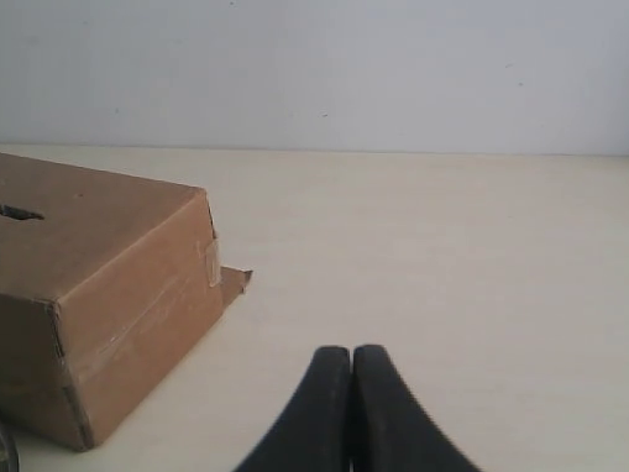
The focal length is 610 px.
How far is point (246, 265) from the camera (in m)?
0.50
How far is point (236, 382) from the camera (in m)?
0.39
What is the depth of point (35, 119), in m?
0.73
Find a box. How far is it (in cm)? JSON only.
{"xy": [77, 289], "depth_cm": 30.5}
